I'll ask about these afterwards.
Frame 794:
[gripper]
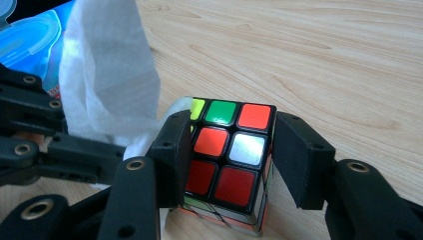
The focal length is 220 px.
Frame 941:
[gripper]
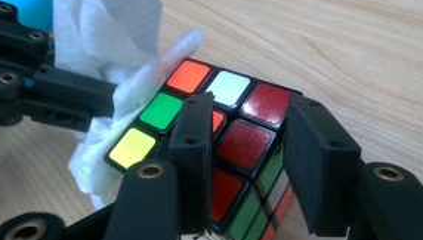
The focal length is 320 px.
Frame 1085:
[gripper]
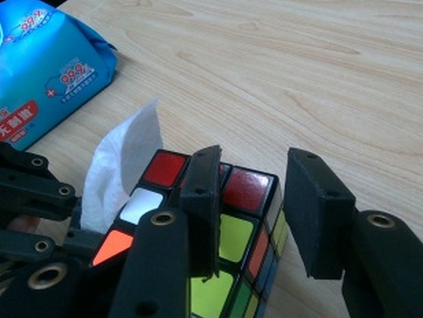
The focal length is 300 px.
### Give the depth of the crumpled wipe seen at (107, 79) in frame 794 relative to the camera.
8.2 cm.

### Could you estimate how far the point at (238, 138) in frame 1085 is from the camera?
19.6 cm.

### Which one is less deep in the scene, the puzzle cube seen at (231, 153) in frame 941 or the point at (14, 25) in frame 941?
The puzzle cube seen at (231, 153) in frame 941.

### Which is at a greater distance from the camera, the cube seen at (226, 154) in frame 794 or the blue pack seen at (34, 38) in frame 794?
The blue pack.

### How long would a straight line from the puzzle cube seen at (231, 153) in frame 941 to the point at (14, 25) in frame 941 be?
10.7 cm.

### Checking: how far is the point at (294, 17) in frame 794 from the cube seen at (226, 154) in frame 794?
22.2 cm.

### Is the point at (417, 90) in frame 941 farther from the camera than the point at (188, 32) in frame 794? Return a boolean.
False

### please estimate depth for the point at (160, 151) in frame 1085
11.7 cm.

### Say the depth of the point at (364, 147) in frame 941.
15.2 cm.

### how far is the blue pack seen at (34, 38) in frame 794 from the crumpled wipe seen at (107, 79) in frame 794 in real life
20.0 cm.

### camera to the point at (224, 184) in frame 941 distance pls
9.2 cm.

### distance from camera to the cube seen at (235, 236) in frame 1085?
8.7 cm.

